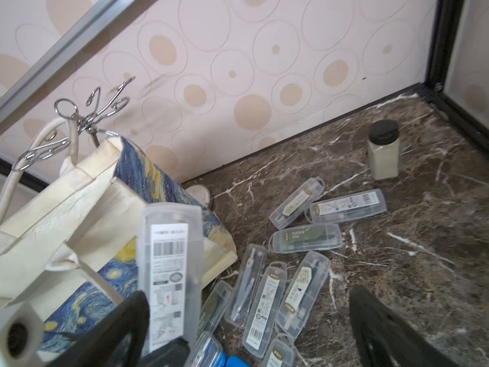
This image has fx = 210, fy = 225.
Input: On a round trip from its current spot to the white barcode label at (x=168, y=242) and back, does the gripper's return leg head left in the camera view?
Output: no
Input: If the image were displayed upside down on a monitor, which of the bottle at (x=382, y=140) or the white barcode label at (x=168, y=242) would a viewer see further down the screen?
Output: the bottle
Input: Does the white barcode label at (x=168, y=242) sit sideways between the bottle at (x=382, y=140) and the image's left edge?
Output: yes
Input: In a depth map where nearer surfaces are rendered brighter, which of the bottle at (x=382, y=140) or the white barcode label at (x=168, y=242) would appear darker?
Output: the bottle
